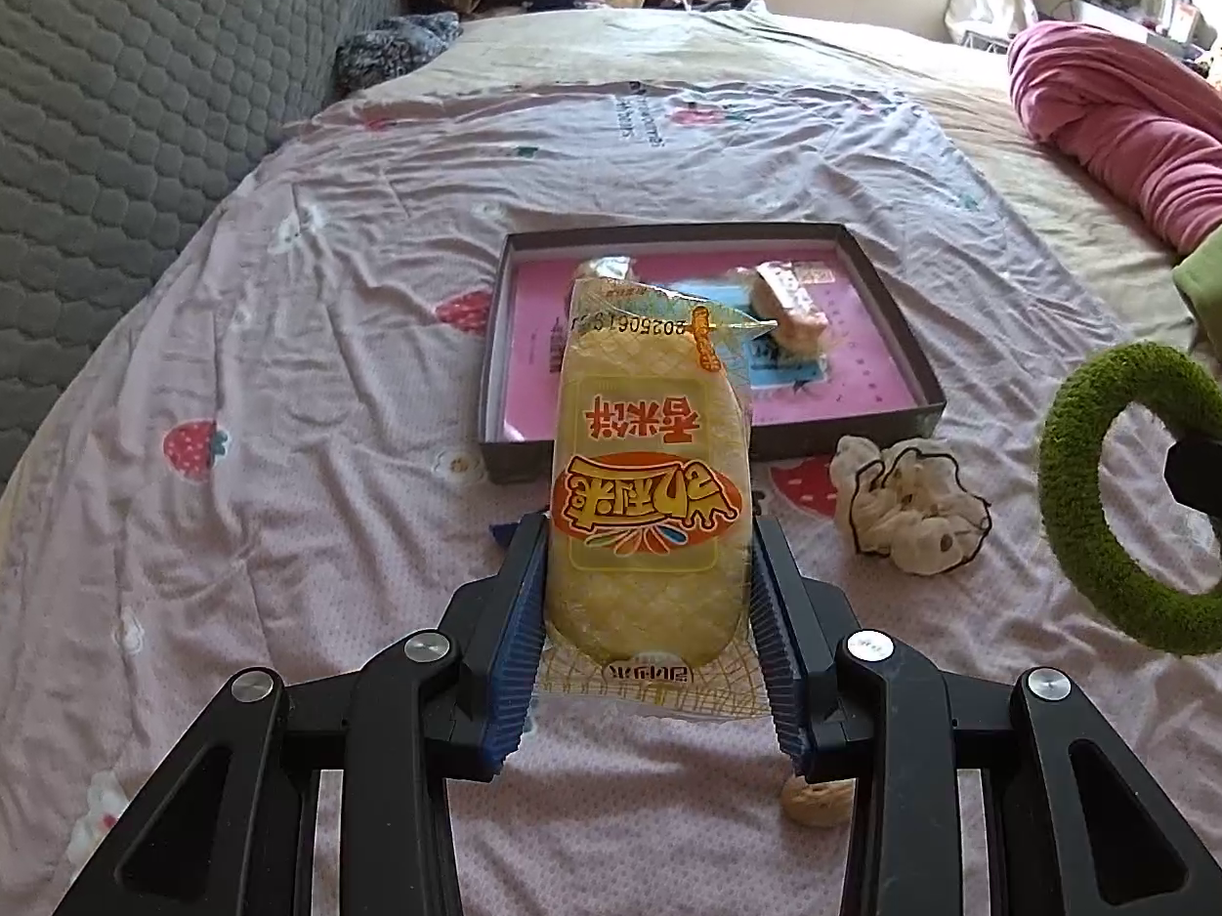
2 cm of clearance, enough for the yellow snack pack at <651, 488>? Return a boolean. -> false
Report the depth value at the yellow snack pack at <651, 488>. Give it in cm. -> roughly 11.5 cm
